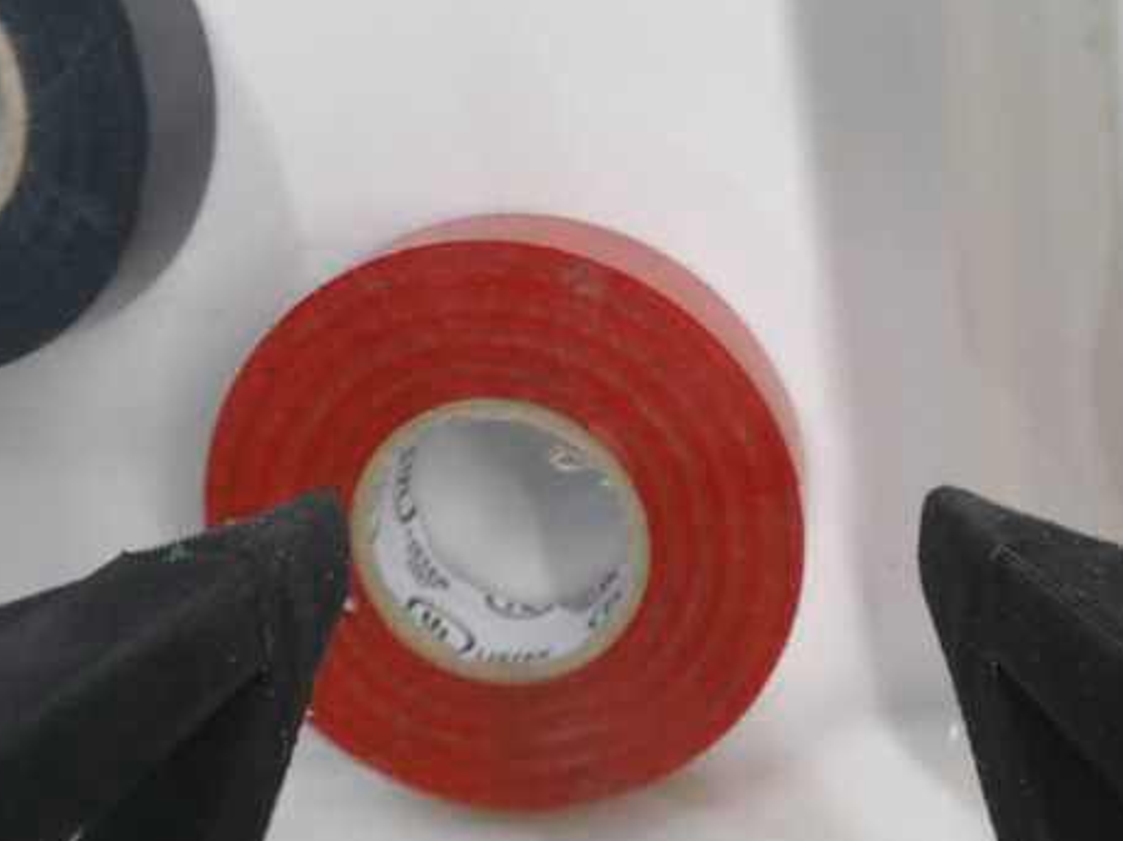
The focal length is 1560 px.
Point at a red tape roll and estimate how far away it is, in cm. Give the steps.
Location: (511, 315)
Edges: (392, 254), (664, 773)
Span in pixels = √((664 − 392)² + (773 − 254)²) = 586 px
Actual span ≈ 7.1 cm
Distance from the camera = focal length × actual span / span in pixels = 1560 × 7.1 / 586 = 18.9 cm
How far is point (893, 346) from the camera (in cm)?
19.3
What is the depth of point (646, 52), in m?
0.186
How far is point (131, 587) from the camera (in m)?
0.130
